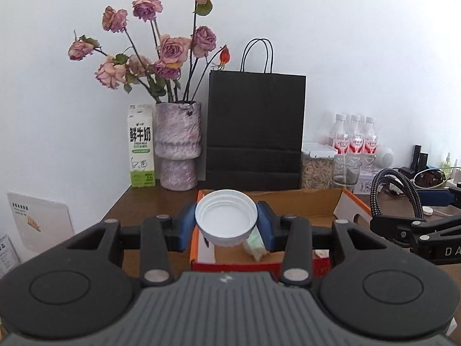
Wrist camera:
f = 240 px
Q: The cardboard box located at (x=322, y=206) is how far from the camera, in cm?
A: 51.4 cm
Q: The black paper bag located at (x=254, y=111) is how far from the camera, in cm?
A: 61.2 cm
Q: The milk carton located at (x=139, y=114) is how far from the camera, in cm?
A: 62.6 cm
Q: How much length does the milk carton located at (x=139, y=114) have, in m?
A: 0.236 m
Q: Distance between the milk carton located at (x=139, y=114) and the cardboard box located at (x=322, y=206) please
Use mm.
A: 529 mm
